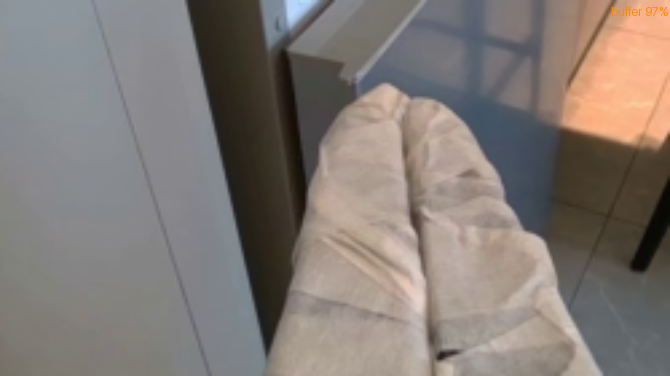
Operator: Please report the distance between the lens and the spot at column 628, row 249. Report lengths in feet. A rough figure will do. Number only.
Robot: 5
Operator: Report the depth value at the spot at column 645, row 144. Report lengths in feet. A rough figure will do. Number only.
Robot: 5
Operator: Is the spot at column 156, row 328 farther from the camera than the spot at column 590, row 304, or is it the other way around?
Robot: spot at column 590, row 304
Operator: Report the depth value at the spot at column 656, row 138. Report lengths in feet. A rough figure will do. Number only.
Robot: 5
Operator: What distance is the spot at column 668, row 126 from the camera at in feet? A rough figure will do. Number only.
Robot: 5
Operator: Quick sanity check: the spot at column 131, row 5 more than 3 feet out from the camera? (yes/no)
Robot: no
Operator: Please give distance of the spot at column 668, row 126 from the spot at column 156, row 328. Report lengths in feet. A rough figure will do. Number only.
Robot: 5
